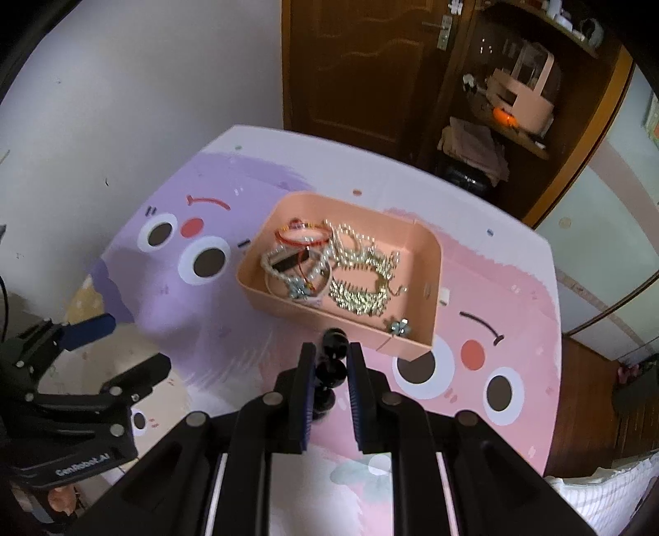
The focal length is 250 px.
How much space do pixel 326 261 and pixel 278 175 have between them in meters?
0.182

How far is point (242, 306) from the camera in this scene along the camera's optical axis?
24.1 centimetres

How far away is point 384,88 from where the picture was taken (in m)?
0.980

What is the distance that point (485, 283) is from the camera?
0.279 metres

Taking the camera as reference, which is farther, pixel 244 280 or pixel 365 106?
pixel 365 106

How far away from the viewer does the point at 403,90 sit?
3.120ft

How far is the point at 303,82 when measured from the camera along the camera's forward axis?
107.9cm

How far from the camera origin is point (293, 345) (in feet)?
0.745

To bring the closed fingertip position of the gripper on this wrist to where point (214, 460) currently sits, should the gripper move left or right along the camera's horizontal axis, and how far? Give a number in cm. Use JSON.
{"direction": "left", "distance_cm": 3.8}

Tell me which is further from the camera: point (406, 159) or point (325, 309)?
point (406, 159)

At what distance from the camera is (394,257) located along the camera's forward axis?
276 mm

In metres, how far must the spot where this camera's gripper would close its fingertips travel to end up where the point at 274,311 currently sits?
0.113

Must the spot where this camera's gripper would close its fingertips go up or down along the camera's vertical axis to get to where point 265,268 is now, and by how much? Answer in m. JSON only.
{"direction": "up", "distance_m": 0.051}

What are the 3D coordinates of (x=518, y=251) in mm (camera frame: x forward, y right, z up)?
(315, 298, 51)

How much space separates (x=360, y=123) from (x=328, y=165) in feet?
3.724

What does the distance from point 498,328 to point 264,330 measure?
0.869 feet

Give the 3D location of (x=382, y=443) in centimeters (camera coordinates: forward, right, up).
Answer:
(6.6, 1.6, -4.9)

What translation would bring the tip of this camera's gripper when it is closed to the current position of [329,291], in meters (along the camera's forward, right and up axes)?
(0.117, -0.002, 0.029)

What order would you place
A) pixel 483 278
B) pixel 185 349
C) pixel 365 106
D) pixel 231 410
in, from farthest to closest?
1. pixel 365 106
2. pixel 483 278
3. pixel 185 349
4. pixel 231 410

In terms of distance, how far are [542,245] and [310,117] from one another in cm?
141.7

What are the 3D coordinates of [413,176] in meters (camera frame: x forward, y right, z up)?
(0.363, 0.133, 0.173)

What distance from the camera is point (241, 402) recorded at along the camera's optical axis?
0.197 m

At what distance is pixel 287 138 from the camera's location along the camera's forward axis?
1.286ft

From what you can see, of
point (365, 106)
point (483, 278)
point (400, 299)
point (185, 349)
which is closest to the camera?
point (185, 349)

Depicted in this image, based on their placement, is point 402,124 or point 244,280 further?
point 402,124

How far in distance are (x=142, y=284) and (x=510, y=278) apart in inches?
18.84

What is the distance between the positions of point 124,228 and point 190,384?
0.265m
